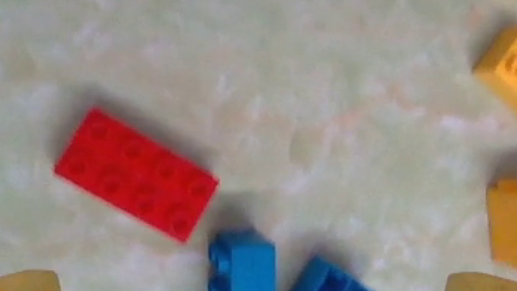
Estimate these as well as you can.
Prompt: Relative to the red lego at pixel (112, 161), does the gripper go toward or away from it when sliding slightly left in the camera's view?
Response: toward

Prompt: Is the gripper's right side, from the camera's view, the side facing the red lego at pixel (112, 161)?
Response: no

